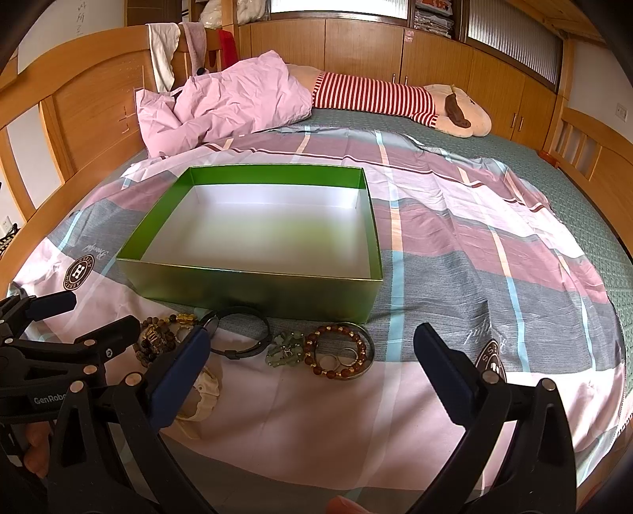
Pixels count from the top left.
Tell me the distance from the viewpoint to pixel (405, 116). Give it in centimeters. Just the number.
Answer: 84.6
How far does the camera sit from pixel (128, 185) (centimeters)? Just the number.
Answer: 41.5
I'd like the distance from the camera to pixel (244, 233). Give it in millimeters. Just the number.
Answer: 331
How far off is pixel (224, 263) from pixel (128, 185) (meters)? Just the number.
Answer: 0.367
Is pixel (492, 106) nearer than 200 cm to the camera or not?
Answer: yes
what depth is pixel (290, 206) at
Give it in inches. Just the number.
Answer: 14.6
